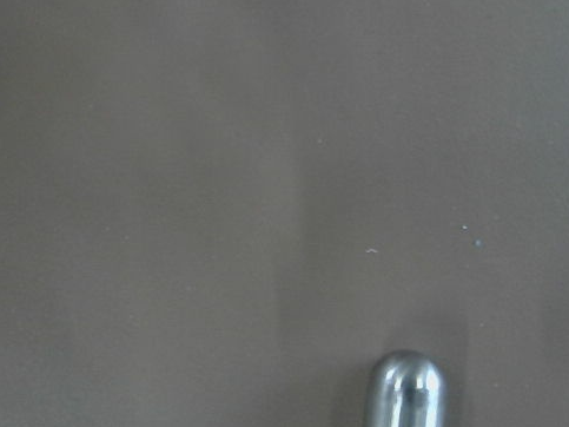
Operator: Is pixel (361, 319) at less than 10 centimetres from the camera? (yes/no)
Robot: no
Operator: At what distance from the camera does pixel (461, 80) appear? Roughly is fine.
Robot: 18 centimetres
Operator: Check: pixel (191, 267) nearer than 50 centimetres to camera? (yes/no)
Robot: yes
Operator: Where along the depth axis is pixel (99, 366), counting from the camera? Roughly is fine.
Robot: 20 centimetres
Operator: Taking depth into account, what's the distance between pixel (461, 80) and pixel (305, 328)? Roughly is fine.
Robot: 10 centimetres
